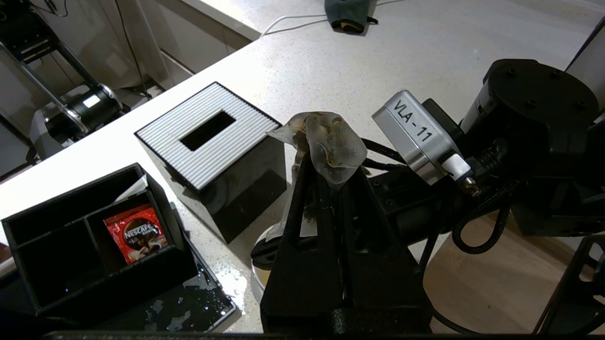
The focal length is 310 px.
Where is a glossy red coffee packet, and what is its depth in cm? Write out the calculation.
Pixel: (133, 227)
Edges: (116, 242), (159, 222)
Size in pixels = √((159 − 116)² + (242 − 222)²) = 47 px
Physical size ≈ 6.1 cm
Distance = focal length × physical size ÷ size in pixels = 310 × 6.1 ÷ 47 = 40.2 cm
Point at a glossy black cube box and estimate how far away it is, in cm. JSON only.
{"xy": [215, 155], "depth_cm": 36.0}
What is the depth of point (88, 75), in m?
1.157
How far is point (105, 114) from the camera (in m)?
1.195
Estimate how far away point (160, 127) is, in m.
0.385
